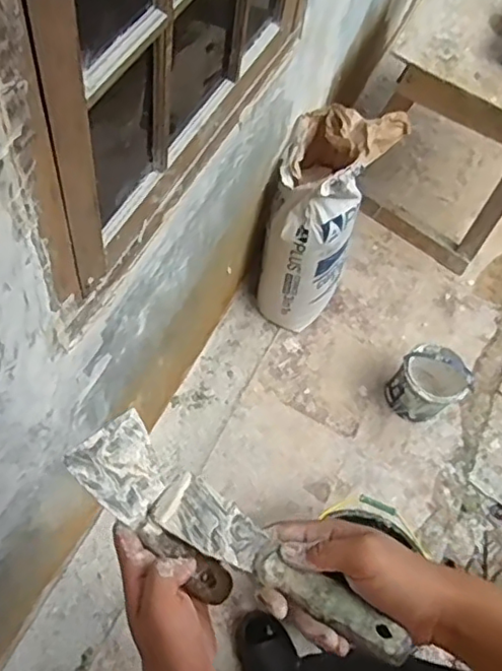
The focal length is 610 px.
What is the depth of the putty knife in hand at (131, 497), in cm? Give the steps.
Opposite edges: (99, 428), (214, 605)
Physical span ≈ 15.9 cm
Span in the image = √((214 − 99)² + (605 − 428)²) = 211 px
Distance = focal length × physical span ÷ span in the image = 610 × 15.9 ÷ 211 = 46.0 cm
